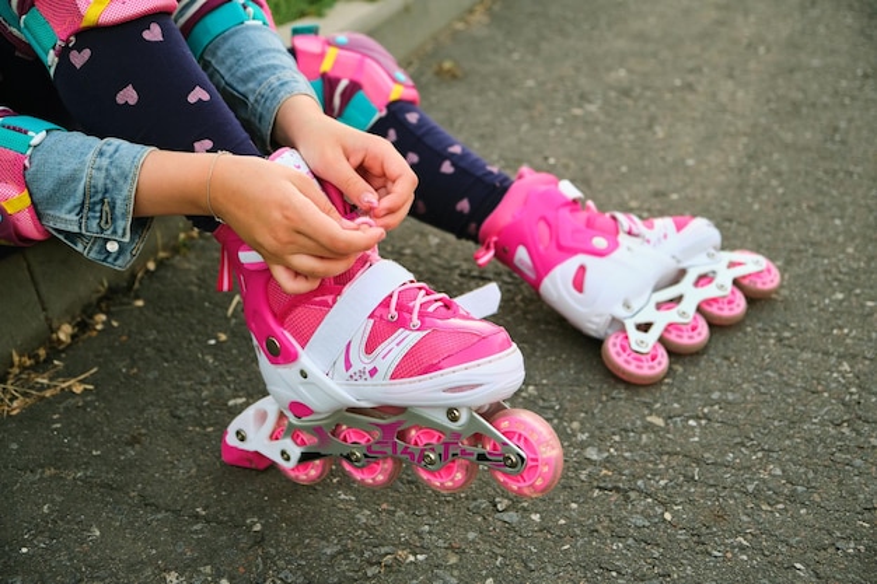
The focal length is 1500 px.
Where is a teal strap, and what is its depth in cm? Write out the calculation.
Location: (39, 35)
Opposite edges: (28, 10), (52, 67)
Size in pixels = sqrt((52 - 28)^2 + (67 - 10)^2) = 62 px
Actual size ≈ 5.0 cm
Depth = focal length * actual size / size in pixels = 1500 * 5.0 / 62 = 121.0 cm
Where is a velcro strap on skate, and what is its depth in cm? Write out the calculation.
Location: (355, 310)
Opposite edges: (313, 359), (395, 263)
Size in pixels = sqrt((395 - 313)^2 + (359 - 263)^2) = 126 px
Actual size ≈ 10.2 cm
Depth = focal length * actual size / size in pixels = 1500 * 10.2 / 126 = 121.4 cm
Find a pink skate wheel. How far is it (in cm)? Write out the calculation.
Location: (533, 448)
Opposite edges: (513, 409), (542, 493)
Size in pixels = sqrt((542 - 513)^2 + (493 - 409)^2) = 89 px
Actual size ≈ 7.2 cm
Depth = focal length * actual size / size in pixels = 1500 * 7.2 / 89 = 121.3 cm
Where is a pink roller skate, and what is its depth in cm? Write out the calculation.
Location: (381, 383)
Opposite edges: (224, 270), (561, 458)
Size in pixels = sqrt((561 - 224)^2 + (458 - 270)^2) = 386 px
Actual size ≈ 31.3 cm
Depth = focal length * actual size / size in pixels = 1500 * 31.3 / 386 = 121.6 cm
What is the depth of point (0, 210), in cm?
118.9
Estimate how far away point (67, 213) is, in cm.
118.7
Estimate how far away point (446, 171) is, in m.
1.499
